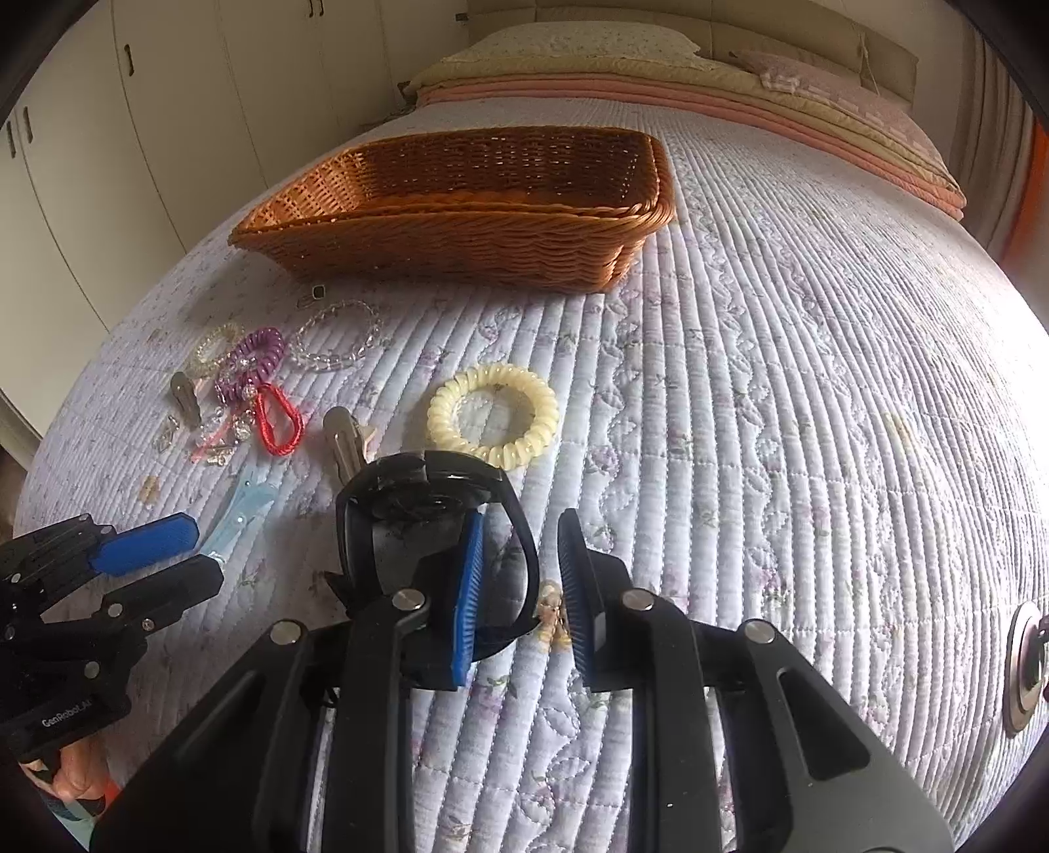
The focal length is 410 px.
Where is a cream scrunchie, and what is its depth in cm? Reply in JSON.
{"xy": [442, 428], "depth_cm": 15.9}
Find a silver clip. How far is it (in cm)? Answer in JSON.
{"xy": [183, 392], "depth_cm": 18.9}
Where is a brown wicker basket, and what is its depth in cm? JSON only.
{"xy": [558, 208], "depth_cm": 15.6}
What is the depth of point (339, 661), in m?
0.06
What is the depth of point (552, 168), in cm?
27.8
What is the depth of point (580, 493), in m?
0.15
